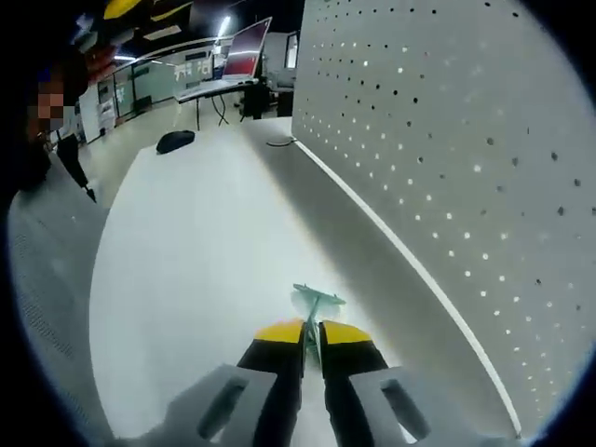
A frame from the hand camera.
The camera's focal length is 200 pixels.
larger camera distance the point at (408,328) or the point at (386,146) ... The point at (386,146).
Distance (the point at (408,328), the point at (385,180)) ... 15.4 centimetres.
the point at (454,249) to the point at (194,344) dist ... 23.6 centimetres.
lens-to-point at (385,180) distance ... 20.1 centimetres.
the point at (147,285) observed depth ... 14.1 centimetres.
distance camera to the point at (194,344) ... 11.7 centimetres.
